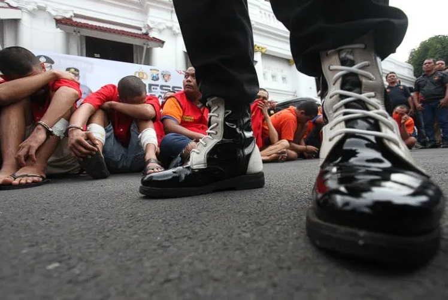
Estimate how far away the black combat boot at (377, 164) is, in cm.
23.2
